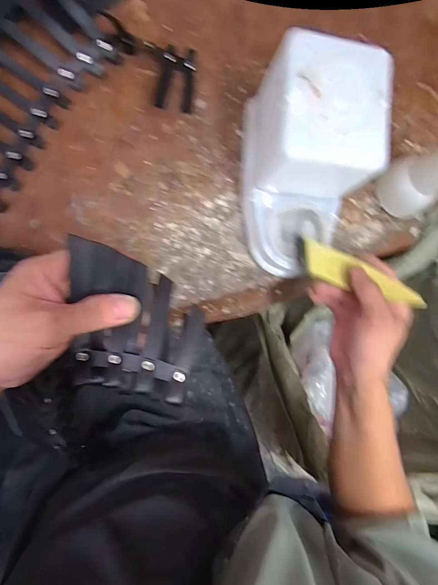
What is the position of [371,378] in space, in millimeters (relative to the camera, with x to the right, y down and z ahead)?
(152, 85, 307)

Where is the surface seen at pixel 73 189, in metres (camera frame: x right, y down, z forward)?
(-0.158, -0.112, 0.336)

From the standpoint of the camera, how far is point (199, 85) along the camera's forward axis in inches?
14.14

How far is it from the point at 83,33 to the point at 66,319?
0.323 meters

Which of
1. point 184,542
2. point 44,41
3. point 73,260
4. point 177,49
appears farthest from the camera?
point 177,49

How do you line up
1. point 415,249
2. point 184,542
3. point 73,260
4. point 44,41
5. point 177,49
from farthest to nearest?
point 415,249
point 177,49
point 44,41
point 184,542
point 73,260

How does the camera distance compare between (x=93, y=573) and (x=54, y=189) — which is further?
(x=54, y=189)

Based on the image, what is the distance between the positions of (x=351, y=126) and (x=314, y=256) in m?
0.121

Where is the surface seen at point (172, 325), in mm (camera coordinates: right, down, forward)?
(-65, 46, 434)

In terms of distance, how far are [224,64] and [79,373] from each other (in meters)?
0.375

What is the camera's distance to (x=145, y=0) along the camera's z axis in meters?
0.356

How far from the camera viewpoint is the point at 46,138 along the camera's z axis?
1.084 ft

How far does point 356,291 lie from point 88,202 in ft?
0.974

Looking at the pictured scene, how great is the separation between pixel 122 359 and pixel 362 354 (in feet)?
0.744

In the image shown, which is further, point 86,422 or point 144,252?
point 86,422

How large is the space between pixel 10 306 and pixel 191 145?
265 millimetres

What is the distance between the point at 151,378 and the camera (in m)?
0.228

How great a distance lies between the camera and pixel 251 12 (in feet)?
1.246

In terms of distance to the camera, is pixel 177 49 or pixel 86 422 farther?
pixel 86 422

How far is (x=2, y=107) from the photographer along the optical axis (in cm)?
32.4

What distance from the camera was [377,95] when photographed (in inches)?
10.41

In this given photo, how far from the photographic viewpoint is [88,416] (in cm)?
42.5

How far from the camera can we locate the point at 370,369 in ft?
1.003
